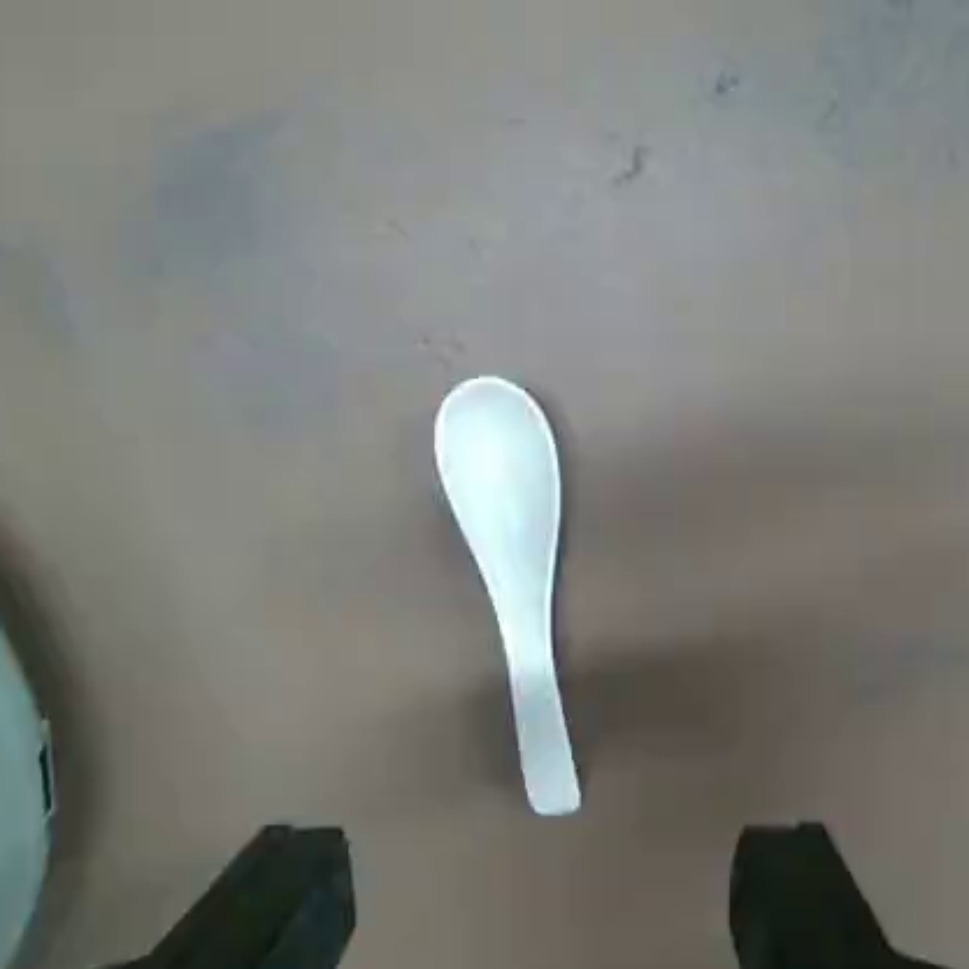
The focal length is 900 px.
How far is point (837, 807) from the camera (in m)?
0.31
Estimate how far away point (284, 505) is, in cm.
28.4
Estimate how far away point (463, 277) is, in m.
0.27
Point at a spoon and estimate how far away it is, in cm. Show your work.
Pixel: (514, 579)
Edges: (476, 377), (580, 792)
Size in the image = √((580 - 476)² + (792 - 377)²) = 428 px
Physical size ≈ 14.1 cm
Depth = focal length × physical size / size in the image = 900 × 14.1 / 428 = 29.6 cm
